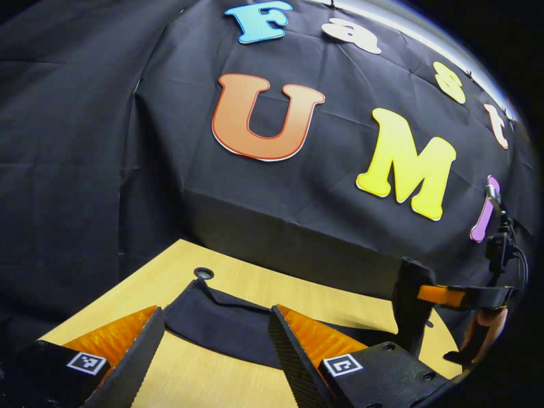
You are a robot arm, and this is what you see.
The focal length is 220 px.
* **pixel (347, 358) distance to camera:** 6.8 cm
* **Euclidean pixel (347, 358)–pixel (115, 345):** 11.0 cm
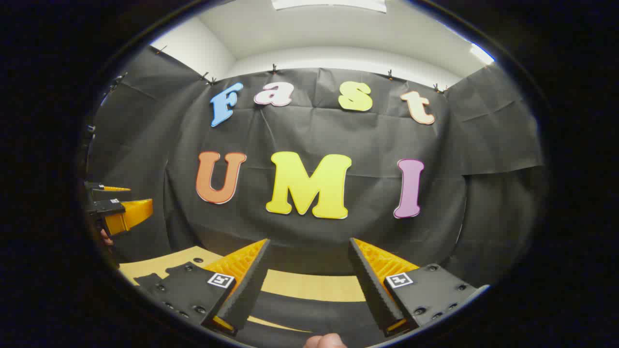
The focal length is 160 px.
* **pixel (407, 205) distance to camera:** 46.6 cm
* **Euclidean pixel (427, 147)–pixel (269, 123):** 61.8 cm
